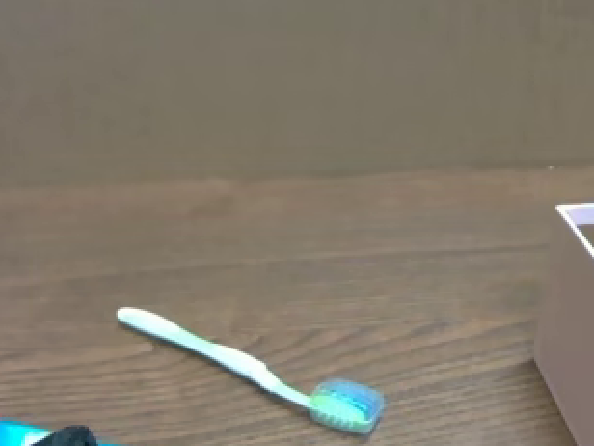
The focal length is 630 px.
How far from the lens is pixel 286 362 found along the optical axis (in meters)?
0.38

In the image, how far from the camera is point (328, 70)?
1.893 ft

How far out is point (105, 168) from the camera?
0.62 m

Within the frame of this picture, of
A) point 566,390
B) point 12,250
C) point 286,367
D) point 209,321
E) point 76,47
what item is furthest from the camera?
point 76,47

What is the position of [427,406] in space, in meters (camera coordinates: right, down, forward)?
(0.071, 0.101, 0.336)

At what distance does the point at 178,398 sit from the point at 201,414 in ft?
0.06

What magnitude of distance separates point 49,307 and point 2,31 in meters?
0.25

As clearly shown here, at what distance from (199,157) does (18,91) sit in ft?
0.51

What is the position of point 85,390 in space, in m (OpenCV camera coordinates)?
(-0.116, 0.094, 0.374)

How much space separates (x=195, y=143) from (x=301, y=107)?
104mm

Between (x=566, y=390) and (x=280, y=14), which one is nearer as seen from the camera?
(x=566, y=390)

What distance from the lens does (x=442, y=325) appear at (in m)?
0.40

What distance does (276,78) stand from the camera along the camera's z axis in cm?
58.0

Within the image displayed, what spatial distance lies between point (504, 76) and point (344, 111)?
156 millimetres

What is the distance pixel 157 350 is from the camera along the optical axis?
0.40 metres

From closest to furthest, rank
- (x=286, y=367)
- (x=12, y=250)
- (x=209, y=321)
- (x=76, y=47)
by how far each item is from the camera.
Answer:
(x=286, y=367)
(x=209, y=321)
(x=12, y=250)
(x=76, y=47)

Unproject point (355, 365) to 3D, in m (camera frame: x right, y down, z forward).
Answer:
(0.035, 0.085, 0.371)

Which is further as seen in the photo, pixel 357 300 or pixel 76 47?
pixel 76 47

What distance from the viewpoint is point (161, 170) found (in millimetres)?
624

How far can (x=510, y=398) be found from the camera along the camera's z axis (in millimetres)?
335

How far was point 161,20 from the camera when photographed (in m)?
0.56

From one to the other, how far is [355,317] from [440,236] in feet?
0.42

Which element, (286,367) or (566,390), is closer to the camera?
(566,390)
